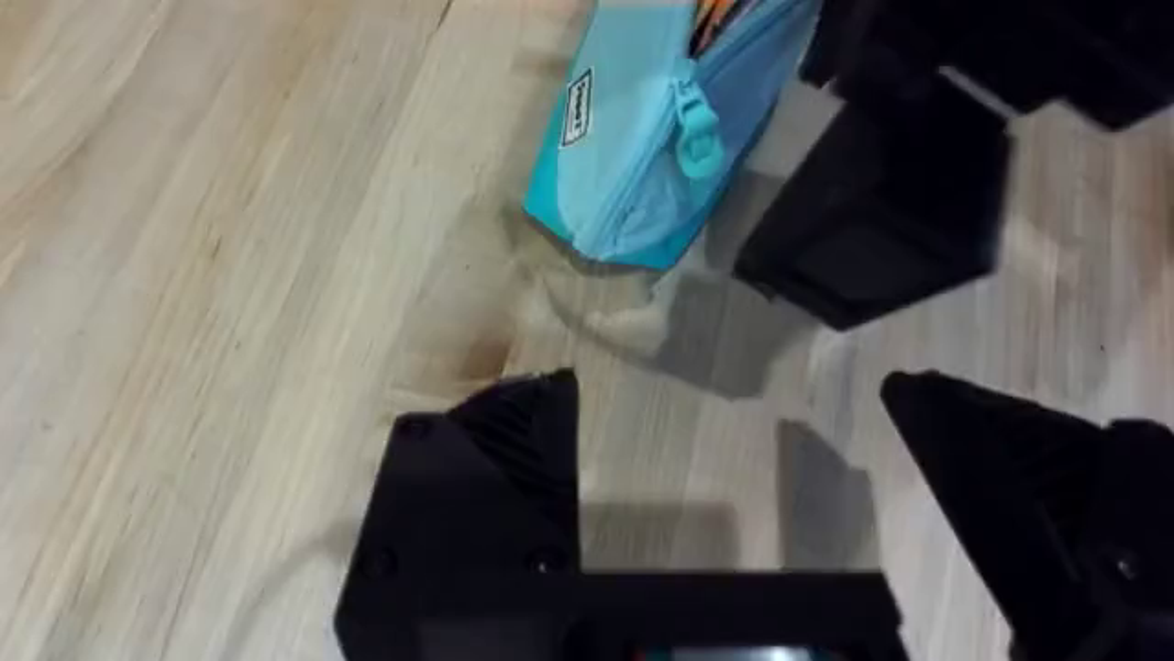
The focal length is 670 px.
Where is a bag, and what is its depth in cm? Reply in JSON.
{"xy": [642, 147], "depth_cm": 25.3}
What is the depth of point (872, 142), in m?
0.172
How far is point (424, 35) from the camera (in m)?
0.356
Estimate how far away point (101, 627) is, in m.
0.264
